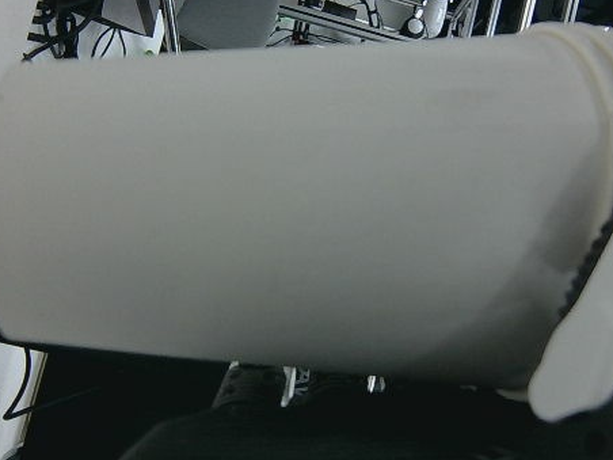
What is the distance between the camera and pixel (422, 68) in inches? Format: JSON
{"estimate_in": 4.2}
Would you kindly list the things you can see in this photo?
A large pale cup-like object, a white rounded tip at the right edge, black cables, metal rails and a rounded grey panel are in view.
Pixel (77, 311) and the white cup at (285, 238): distance in inches? Format: JSON
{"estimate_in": 1.8}
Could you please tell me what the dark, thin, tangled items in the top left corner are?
They are black cables.
Calculate the distance from pixel (422, 68) to pixel (210, 307). Report lengths in inches. Format: JSON
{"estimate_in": 2.2}
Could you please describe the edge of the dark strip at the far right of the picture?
Ridged, with small teeth
